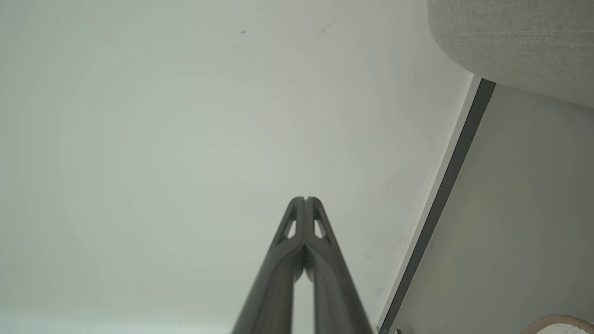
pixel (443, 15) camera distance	29 centimeters
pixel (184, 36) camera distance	55 centimeters
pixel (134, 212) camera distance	72 centimeters
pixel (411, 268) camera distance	85 centimeters
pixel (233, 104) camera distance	61 centimeters
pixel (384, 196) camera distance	73 centimeters
